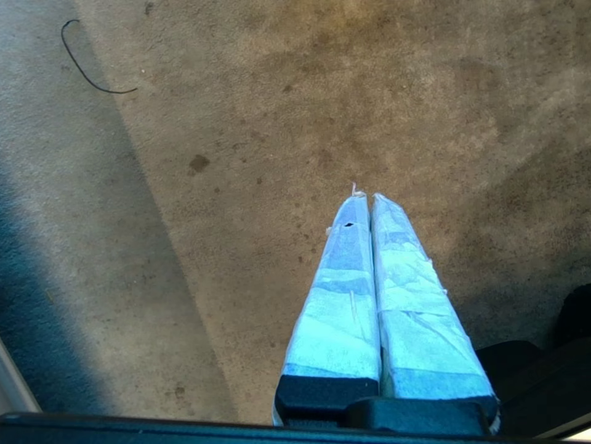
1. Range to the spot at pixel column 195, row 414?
595 millimeters
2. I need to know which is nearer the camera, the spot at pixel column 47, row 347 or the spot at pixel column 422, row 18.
The spot at pixel column 422, row 18
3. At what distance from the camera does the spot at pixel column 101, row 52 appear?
476 millimeters
